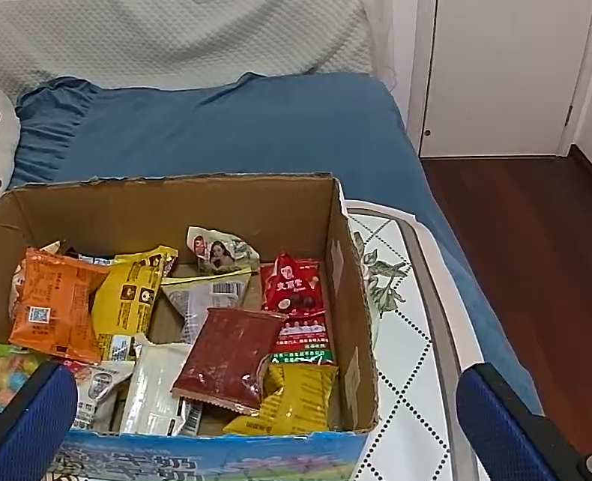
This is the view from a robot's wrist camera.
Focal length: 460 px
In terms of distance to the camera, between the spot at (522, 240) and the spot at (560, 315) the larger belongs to the spot at (522, 240).
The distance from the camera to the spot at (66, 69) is 1311 mm.
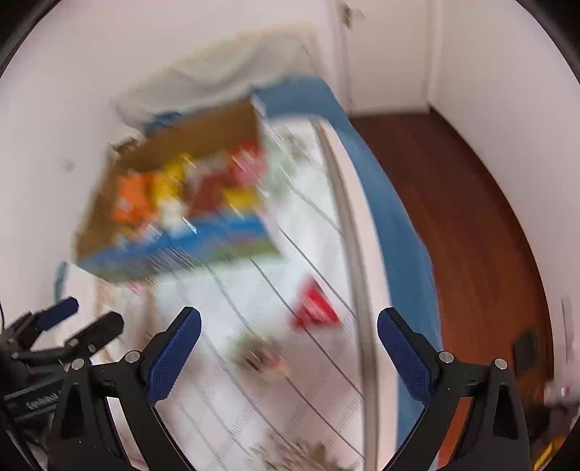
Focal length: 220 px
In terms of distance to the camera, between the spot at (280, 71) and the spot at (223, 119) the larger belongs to the spot at (280, 71).
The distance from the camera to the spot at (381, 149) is 1254 mm.
